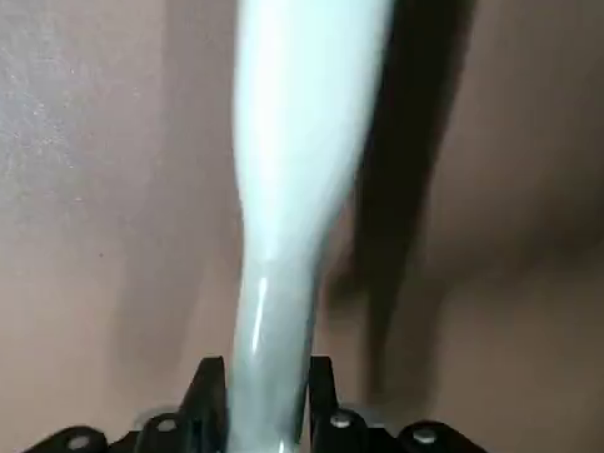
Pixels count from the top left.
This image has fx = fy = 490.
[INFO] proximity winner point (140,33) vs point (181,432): point (181,432)
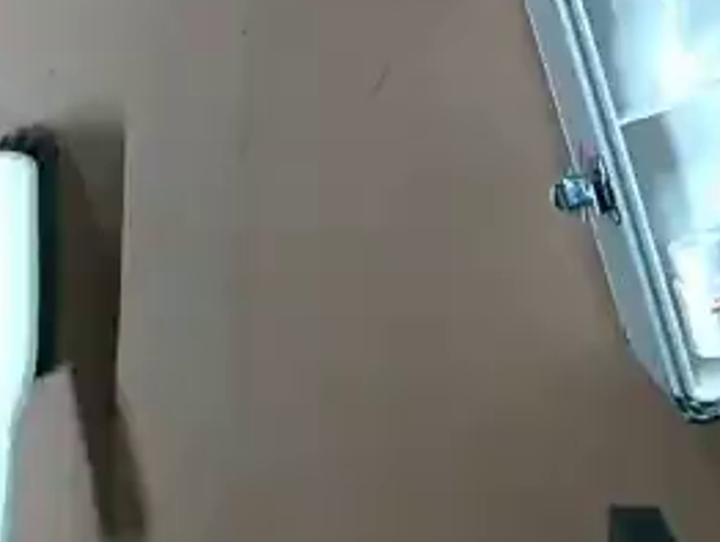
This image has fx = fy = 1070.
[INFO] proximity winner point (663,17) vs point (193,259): point (663,17)
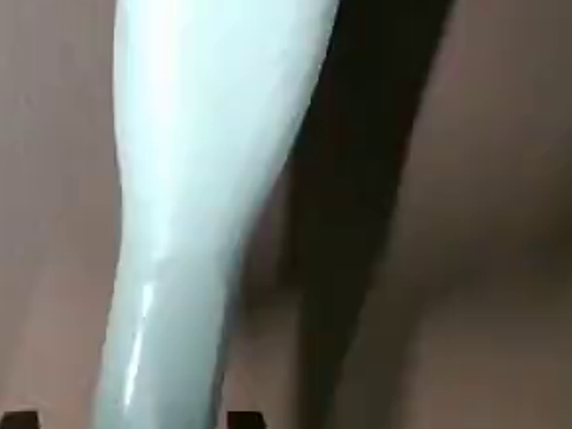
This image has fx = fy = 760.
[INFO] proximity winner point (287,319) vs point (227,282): point (227,282)
